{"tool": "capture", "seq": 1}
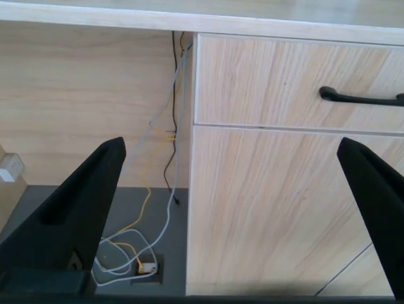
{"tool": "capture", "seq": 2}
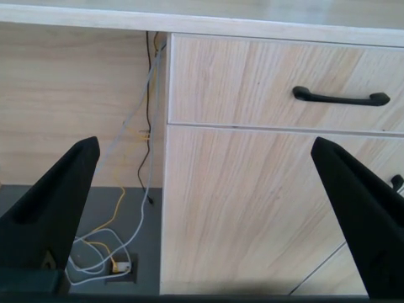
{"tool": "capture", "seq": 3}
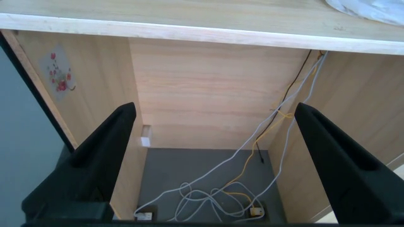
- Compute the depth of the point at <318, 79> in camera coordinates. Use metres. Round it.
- From the viewpoint of this photo, the point at <318, 79> is 0.84 m away.
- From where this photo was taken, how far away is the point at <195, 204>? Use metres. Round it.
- In this image, the depth of the point at <195, 204> is roughly 1.06 m.
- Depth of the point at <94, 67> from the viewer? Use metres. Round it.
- Along the camera's viewing axis, the point at <94, 67> is 0.49 m out.
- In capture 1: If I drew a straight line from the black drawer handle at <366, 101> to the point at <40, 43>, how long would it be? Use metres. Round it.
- Taking depth into account, the black drawer handle at <366, 101> and the point at <40, 43> are 0.86 m apart.
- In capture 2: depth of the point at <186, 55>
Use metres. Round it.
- The estimated depth of the point at <186, 55> from the camera is 0.31 m.
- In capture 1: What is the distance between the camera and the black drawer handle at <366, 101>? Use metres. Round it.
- In camera coordinates, the black drawer handle at <366, 101> has a depth of 0.33 m.
